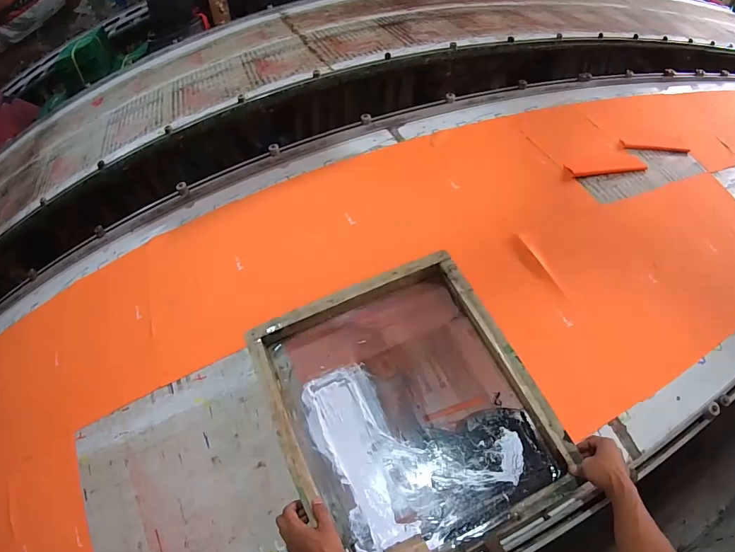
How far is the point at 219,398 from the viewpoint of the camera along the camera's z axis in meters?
0.815

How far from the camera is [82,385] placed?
35.22 inches

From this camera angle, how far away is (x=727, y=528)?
0.865 m

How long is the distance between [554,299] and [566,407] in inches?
9.78

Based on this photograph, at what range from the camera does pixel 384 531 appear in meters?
0.624

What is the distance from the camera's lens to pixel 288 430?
718 millimetres

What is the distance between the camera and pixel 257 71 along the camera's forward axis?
1.719 meters

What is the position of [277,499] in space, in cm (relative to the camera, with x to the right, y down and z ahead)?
(-17.0, 38.1, 68.1)

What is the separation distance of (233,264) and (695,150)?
1.528 m

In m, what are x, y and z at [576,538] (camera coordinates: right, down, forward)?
(0.854, 1.078, 1.409)

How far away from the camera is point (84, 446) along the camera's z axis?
0.758 m

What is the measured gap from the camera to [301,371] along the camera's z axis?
83.6 centimetres

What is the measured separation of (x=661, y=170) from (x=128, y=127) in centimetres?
203.5

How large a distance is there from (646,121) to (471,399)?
1.278 meters

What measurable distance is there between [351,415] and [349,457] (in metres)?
0.080

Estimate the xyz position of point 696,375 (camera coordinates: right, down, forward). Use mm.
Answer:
(707, 193, 723)

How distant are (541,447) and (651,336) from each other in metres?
0.392

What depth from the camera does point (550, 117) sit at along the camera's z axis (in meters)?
1.294
